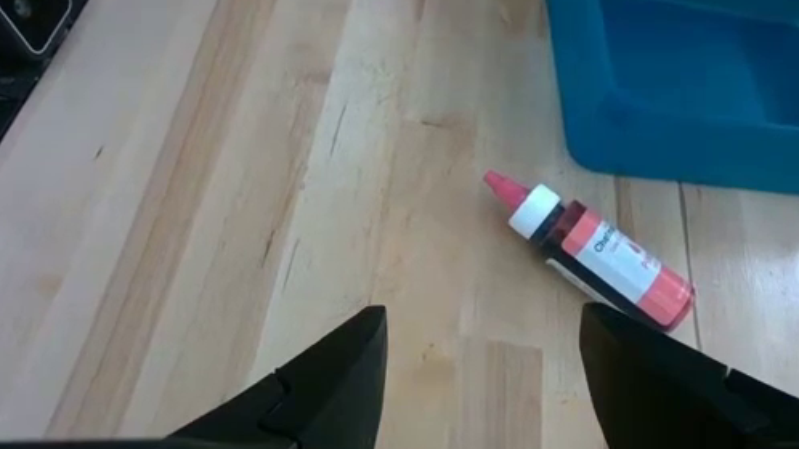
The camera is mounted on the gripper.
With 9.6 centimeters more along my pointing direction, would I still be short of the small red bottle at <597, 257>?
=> Yes
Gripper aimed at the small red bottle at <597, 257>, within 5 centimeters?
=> No
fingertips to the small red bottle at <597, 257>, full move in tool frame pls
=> Right by 6.1 centimeters; down by 3.7 centimeters; forward by 13.7 centimeters
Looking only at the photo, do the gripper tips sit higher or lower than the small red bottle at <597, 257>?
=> Lower
